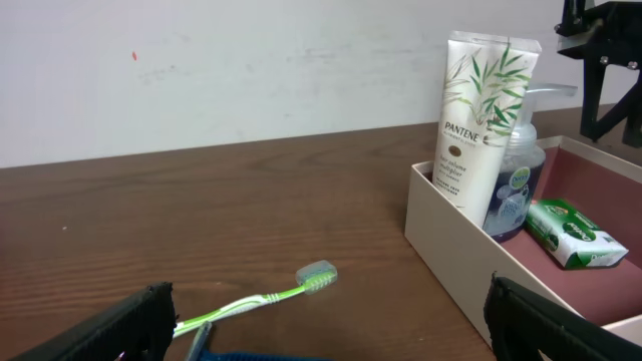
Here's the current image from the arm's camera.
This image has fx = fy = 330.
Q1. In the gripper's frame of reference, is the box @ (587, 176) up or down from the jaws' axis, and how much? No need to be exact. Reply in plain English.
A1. For the arm to point straight at the box @ (587, 176), its up/down shift in the gripper's frame is 0.08 m down.

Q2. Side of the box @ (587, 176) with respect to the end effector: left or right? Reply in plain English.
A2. Right.

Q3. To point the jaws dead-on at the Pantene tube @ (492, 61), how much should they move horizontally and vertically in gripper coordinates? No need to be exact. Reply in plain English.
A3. Move the gripper 0.13 m to the right and 0.05 m up.

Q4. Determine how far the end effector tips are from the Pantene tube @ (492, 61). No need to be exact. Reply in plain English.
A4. It measures 0.23 m.

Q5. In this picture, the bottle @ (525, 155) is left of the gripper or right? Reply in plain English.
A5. From what I can see, right.

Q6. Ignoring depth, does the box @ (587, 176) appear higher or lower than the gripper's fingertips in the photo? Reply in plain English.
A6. In the photo, the box @ (587, 176) appears higher than the gripper's fingertips.

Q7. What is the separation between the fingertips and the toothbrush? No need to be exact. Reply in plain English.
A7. 0.23 m away.

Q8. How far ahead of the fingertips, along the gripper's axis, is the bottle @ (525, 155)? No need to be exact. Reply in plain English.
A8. 0.21 m in the pointing direction.

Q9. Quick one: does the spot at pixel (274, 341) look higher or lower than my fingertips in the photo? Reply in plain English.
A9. In the photo, the spot at pixel (274, 341) appears lower than the fingertips.

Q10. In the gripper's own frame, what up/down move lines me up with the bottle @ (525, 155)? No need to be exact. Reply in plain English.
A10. The up/down move of the end effector in its own frame that lines it up with the bottle @ (525, 155) is 0.04 m down.

